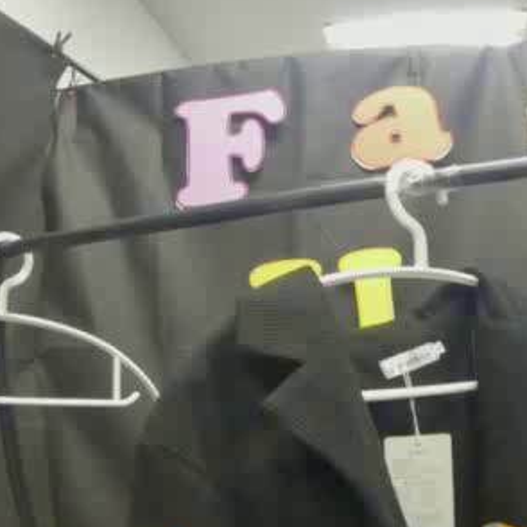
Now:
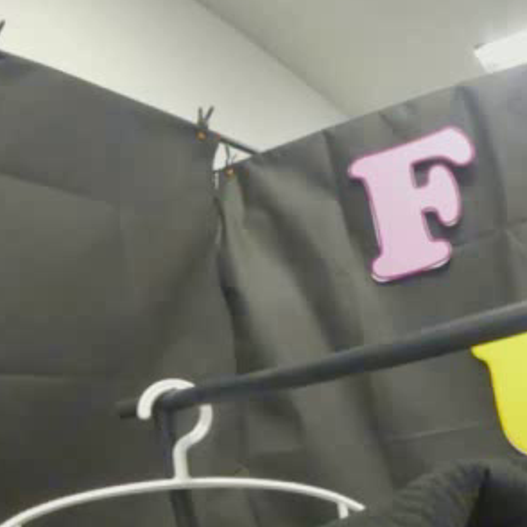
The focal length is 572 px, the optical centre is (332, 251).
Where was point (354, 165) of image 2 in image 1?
[181, 106]
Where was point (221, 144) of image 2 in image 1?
[69, 67]
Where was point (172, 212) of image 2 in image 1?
[16, 119]
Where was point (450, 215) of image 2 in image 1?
[252, 163]
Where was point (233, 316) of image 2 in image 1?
[47, 216]
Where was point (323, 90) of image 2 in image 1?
[180, 45]
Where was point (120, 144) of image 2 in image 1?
out of view
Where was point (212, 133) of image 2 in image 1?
[64, 56]
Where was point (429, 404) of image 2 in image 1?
[198, 319]
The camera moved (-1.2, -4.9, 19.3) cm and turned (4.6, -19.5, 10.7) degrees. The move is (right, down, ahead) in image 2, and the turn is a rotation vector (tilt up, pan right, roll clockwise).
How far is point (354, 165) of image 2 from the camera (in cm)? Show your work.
Match in image 1: (181, 106)
Lens distortion: too large to triangulate
Depth ~ 137.7 cm
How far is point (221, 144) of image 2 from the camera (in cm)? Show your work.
Match in image 1: (69, 67)
Lens distortion: too large to triangulate
Depth ~ 166.9 cm
